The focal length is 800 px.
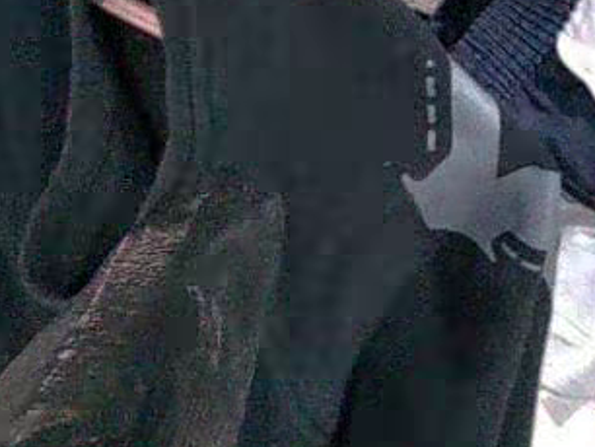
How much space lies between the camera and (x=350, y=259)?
0.31 meters

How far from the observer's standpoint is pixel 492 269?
290 millimetres

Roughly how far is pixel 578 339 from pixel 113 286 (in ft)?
1.18

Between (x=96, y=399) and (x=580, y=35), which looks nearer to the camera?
(x=96, y=399)

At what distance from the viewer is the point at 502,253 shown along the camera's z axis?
285 mm

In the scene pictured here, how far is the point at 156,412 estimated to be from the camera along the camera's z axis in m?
0.07

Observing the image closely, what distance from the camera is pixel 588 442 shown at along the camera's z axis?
35.54 inches

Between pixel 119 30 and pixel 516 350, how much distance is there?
187 mm

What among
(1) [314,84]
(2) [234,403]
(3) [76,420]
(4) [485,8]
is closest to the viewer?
(3) [76,420]

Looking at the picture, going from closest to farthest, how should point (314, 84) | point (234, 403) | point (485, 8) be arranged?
point (234, 403)
point (314, 84)
point (485, 8)

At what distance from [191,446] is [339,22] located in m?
0.20

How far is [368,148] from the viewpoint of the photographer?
28.0 centimetres

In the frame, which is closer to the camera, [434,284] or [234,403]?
[234,403]

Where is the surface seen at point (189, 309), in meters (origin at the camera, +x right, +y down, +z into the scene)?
(-0.009, 0.008, 0.074)

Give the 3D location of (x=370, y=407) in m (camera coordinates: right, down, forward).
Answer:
(0.033, 0.080, 0.351)

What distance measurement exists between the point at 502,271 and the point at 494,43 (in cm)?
9.9

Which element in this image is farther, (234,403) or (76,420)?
(234,403)

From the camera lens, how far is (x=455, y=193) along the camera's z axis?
28.4 centimetres

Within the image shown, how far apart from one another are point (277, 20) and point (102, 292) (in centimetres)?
19.1

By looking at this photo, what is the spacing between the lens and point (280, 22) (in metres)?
0.25

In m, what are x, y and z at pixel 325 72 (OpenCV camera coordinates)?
(0.010, -0.050, 0.263)

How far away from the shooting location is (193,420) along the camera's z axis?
0.248 feet
